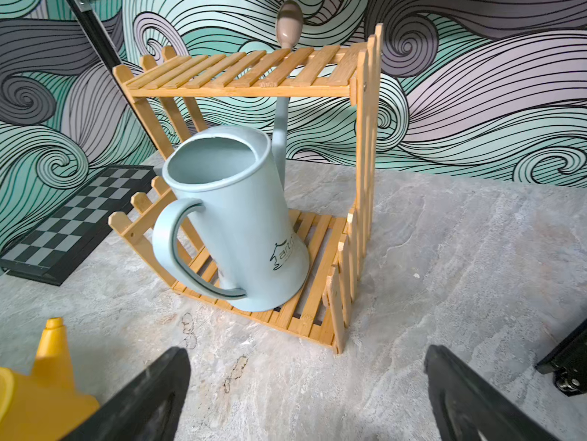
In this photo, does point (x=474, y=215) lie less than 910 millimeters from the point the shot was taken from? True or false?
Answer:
true
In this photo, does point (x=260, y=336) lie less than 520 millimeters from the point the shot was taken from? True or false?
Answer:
true
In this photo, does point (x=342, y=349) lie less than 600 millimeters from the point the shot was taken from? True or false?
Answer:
true
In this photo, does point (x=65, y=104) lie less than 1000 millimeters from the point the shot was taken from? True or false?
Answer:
true
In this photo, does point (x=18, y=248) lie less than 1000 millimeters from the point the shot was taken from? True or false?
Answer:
true
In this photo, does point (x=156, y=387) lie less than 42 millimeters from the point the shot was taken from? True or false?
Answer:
false
